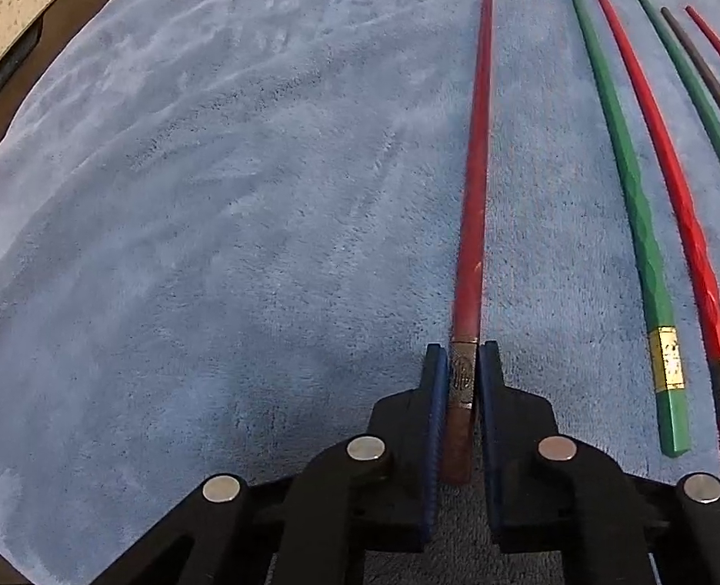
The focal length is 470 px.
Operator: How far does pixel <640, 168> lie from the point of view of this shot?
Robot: 15cm
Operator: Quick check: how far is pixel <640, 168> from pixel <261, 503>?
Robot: 16cm
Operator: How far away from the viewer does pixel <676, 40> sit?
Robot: 18cm
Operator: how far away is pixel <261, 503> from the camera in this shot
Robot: 8cm
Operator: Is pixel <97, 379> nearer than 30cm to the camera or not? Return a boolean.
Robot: true
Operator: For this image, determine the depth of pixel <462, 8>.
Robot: 20cm
